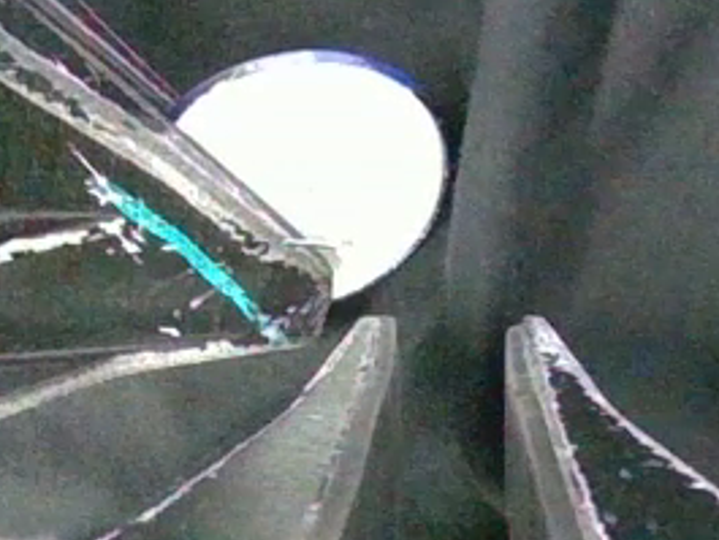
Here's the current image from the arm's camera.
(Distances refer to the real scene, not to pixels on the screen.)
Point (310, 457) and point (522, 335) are 4 cm apart.
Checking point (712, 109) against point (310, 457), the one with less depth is point (310, 457).
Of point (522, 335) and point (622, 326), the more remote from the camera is point (622, 326).
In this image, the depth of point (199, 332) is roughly 16 cm.
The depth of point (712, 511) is 8 cm.
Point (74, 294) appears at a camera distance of 14 cm.
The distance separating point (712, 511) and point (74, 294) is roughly 9 cm.
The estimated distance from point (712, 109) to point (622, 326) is 3 cm.
